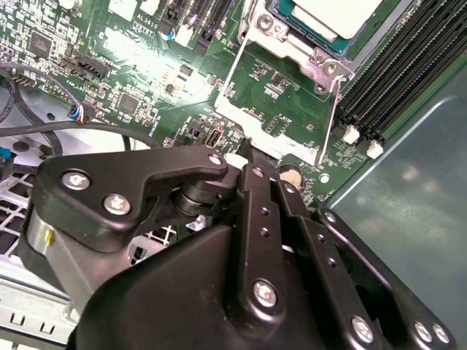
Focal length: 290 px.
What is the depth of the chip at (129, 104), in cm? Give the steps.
True size ≈ 1.1 cm
Edge pixels: (121, 100), (136, 108)
Size in the image = √((136 - 121)² + (108 - 100)²) = 17 px
Distance = focal length · true size / size in the image = 290 · 1.1 / 17 = 18.8 cm
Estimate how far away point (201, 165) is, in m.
0.105
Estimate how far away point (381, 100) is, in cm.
18.0
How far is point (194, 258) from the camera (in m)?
0.072
